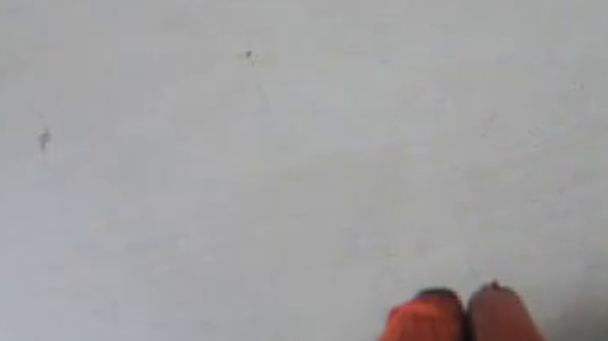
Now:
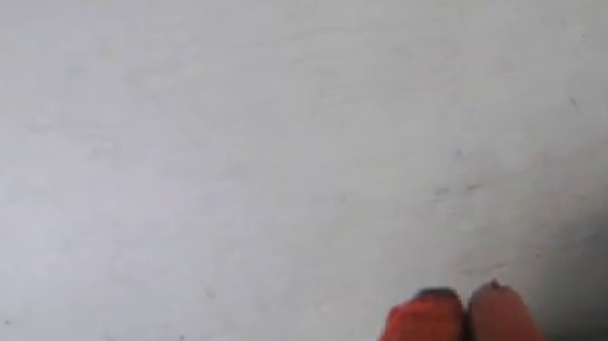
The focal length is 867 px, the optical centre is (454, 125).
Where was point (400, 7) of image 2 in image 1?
[346, 200]
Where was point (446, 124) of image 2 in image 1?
[376, 289]
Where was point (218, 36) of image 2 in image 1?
[205, 218]
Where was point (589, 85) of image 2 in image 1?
[484, 261]
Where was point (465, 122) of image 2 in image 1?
[391, 288]
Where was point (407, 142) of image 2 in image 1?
[345, 303]
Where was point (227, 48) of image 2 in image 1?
[211, 227]
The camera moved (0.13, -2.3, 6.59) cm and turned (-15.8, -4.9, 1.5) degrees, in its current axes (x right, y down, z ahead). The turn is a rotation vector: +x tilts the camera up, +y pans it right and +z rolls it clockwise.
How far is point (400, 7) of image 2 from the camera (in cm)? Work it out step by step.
Match in image 1: (346, 200)
Lens distortion: small
Without the rotation = (346, 200) rotated by (15.8, 4.9, -1.5) degrees = (419, -39)
Parallax in y = -39 − 7 = -46 px
Pixels from centre = -39 − 125 = -164 px
Depth = (focal length × move down − pixels from centre × move ahead) / parallax = (867 × (-2.3) − (-164) × 6.59) / (-46) = (-1994.1 − (-1080.76)) / (-46) = -913.34 / (-46) = 19.9 cm
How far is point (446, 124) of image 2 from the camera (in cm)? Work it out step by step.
Match in image 1: (376, 289)
Lens distortion: small
Without the rotation = (376, 289) rotated by (15.8, 4.9, -1.5) degrees = (452, 48)
Parallax in y = 48 − 124 = -76 px
Pixels from centre = 48 − 125 = -77 px
Depth = (focal length × move down − pixels from centre × move ahead) / parallax = (867 × (-2.3) − (-77) × 6.59) / (-76) = (-1994.1 − (-507.43)) / (-76) = -1486.67 / (-76) = 19.6 cm
